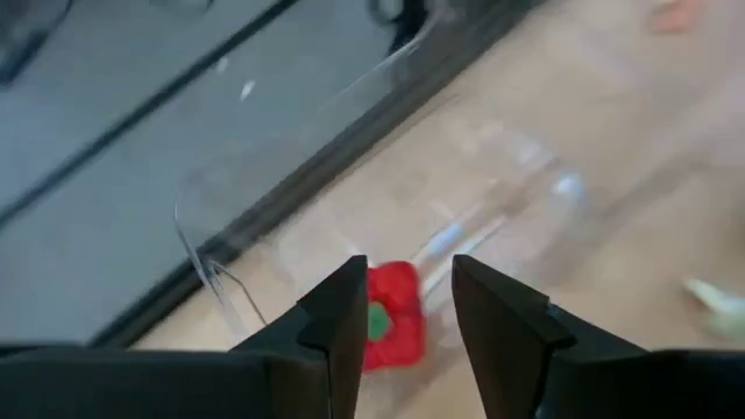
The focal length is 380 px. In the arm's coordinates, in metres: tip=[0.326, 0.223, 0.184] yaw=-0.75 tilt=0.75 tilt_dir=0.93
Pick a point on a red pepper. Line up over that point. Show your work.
Red pepper: pixel (391, 317)
Going straight down, the gripper lands at: (413, 323)
Offset right in the image ≈ -0.012 m
Offset up in the image ≈ 0.004 m
Image right, in the arm's axes = (cos(yaw), sin(yaw)) = (cos(-0.75), sin(-0.75)) = (0.732, -0.682)
Image up, in the arm's axes = (-sin(yaw), cos(yaw)) = (0.682, 0.732)
Move = offset right × image right + offset up × image up = -0.012 × (0.732, -0.682) + 0.004 × (0.682, 0.732) = (-0.006, 0.011) m
Target = tip + move = (0.326, 0.223) + (-0.006, 0.011) = (0.320, 0.234) m
Length of the move = √((-0.006)² + 0.011²) = 0.013 m
Lined up before moving (within 0.02 m)? 0.013 < 0.02, so yes
